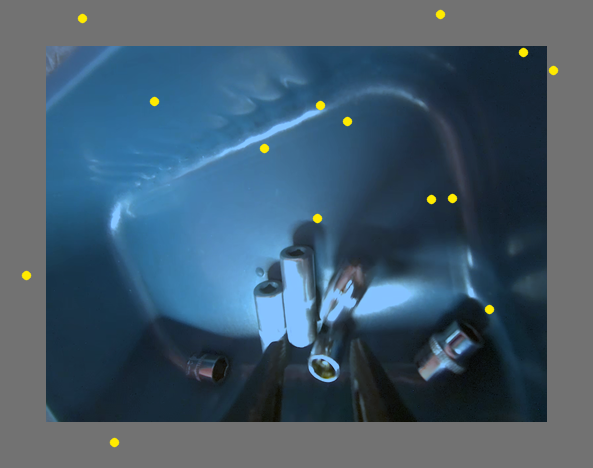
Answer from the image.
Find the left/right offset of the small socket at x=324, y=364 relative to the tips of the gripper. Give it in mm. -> Right 4 mm
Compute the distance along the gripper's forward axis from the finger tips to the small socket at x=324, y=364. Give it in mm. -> 7 mm
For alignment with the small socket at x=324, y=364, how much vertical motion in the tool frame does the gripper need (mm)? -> Down 17 mm
